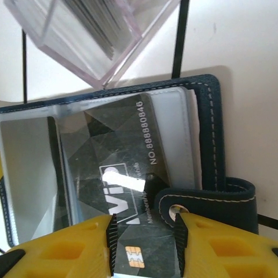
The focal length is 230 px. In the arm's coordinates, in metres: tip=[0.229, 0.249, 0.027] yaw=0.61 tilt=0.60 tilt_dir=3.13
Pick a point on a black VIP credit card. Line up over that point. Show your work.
Black VIP credit card: pixel (124, 156)
Going straight down, the gripper lands at: (157, 216)
Offset right in the picture ~ -0.015 m
Offset up in the picture ~ 0.026 m
Picture right, in the arm's axes = (cos(yaw), sin(yaw)) = (cos(0.61), sin(0.61)) = (0.820, 0.573)
Picture up, in the arm's axes = (-sin(yaw), cos(yaw)) = (-0.573, 0.820)
Move = offset right * picture right + offset up * picture up = -0.015 * (0.820, 0.573) + 0.026 * (-0.573, 0.820) = (-0.027, 0.013) m
New position = tip + move = (0.229, 0.249) + (-0.027, 0.013) = (0.202, 0.262) m
Distance to move = sqrt((-0.027)**2 + 0.013**2) = 0.030 m
Already lined up (within 0.02 m)? 0.030 >= 0.02, so no
